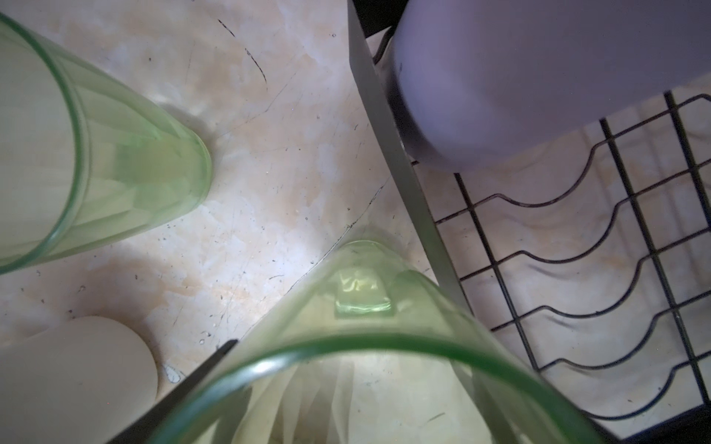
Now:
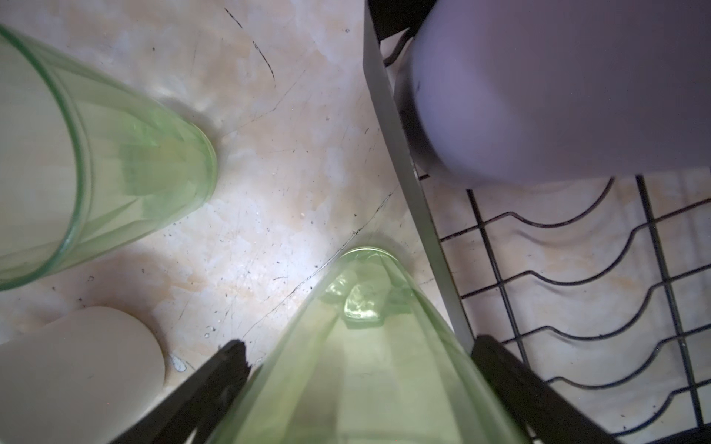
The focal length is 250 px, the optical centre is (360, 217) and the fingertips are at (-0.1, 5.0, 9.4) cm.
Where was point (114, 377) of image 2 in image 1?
[106, 385]
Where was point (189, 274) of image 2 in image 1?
[184, 278]
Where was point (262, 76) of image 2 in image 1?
[255, 80]
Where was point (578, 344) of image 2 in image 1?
[577, 327]
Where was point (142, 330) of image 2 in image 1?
[135, 339]
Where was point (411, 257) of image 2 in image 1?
[406, 248]
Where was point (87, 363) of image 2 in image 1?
[79, 369]
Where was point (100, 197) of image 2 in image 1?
[96, 179]
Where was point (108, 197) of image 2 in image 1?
[104, 181]
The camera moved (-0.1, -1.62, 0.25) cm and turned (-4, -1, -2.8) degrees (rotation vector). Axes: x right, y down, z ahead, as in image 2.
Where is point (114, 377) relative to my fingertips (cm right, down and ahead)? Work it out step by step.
In image 1: (106, 385)
Lens distortion: small
Corrected for the turn = (106, 385) rotated by (4, 1, 2.8) degrees = (118, 347)
Parallax in y = 347 - 377 = -30 px
Pixels from centre = 347 - 217 = 130 px
Depth = (focal length * move down - pixels from centre * move ahead) / parallax = (250 * (-1.62) - 130 * 0.25) / (-30) = (-405 - 32.5) / (-30) = -437.5 / (-30) = 14.6 cm
Right of the camera ~ -14.5 cm
Down from the camera ~ 8.8 cm
Offset = (right, down, depth) - fingertips = (-14.5, 8.8, 14.6) - (-0.1, 5.0, 9.4) = (-14.4, 3.8, 5.2) cm
Would closing now pinch that exact spot? no
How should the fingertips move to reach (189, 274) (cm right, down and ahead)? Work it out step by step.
In image 1: (184, 278)
Lens distortion: small
Corrected for the turn = (184, 278) rotated by (4, 1, 2.8) degrees = (190, 251)
Parallax in y = 251 - 274 = -23 px
Pixels from centre = 251 - 217 = 34 px
Depth = (focal length * move down - pixels from centre * move ahead) / parallax = (250 * (-1.62) - 34 * 0.25) / (-23) = (-405 - 8.5) / (-23) = -413.5 / (-23) = 18.0 cm
Right of the camera ~ -12.4 cm
Down from the camera ~ 3.9 cm
Offset = (right, down, depth) - fingertips = (-12.4, 3.9, 18.0) - (-0.1, 5.0, 9.4) = (-12.3, -1.1, 8.6) cm
Would closing now pinch that exact spot? no
